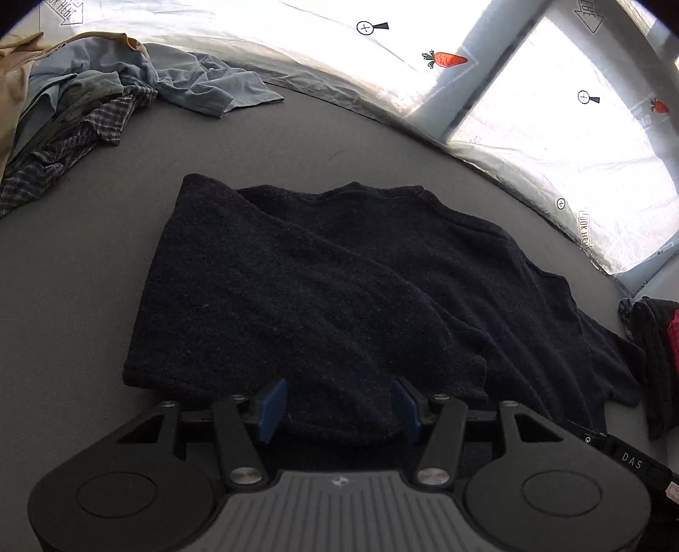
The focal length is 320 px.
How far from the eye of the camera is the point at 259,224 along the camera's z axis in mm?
222

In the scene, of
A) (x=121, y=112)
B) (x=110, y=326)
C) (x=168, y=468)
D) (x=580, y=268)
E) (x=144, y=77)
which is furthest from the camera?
(x=580, y=268)

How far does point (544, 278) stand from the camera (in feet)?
1.384

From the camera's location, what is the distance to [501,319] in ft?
1.058

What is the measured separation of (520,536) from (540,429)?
0.047 m

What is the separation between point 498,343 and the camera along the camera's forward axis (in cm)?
29.9

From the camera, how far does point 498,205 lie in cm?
51.4

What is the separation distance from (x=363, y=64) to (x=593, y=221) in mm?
668

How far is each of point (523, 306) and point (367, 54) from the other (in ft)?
1.518

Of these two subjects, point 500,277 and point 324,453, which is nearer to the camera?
point 324,453

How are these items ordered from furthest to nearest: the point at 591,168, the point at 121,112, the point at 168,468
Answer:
the point at 591,168 → the point at 121,112 → the point at 168,468

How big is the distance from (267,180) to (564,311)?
45.3 centimetres

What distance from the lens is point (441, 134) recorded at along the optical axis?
504 millimetres

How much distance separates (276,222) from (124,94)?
10.71 inches

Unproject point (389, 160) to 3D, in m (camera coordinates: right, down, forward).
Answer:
(0.073, -0.217, 0.422)

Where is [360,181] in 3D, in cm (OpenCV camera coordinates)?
(2.6, -15.5, 36.3)

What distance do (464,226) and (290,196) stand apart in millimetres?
229

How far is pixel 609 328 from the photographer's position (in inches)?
20.16

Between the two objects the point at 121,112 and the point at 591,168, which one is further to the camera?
the point at 591,168

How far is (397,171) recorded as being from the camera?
413 millimetres

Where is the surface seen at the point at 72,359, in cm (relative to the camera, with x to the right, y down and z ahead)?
(-17.7, 3.3, 15.4)

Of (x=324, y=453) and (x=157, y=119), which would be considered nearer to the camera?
(x=324, y=453)

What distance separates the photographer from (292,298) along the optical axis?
0.202m
